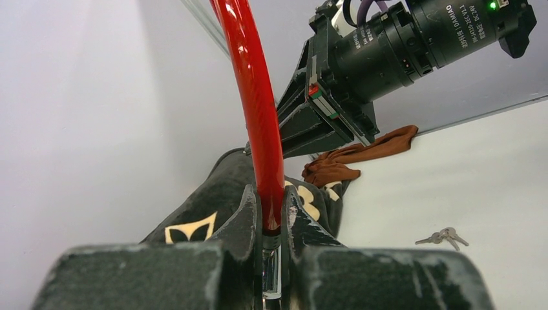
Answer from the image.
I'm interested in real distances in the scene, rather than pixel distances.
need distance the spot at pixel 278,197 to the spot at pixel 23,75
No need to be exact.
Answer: About 0.69 meters.
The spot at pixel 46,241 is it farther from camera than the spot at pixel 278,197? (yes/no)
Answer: Yes.
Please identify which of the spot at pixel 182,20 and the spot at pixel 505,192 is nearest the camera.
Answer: Going with the spot at pixel 505,192.
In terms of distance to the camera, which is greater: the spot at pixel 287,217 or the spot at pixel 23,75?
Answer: The farther one is the spot at pixel 23,75.
